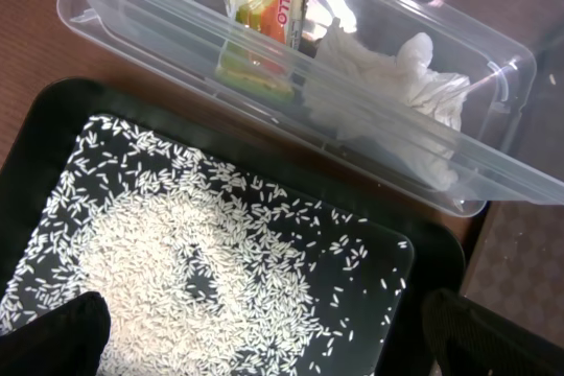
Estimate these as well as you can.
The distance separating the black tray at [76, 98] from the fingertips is 7.3 inches.
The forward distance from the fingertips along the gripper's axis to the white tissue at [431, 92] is 5.9 inches.
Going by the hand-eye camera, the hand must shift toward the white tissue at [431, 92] up.
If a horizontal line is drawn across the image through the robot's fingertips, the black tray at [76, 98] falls above it.
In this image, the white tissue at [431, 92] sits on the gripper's right.
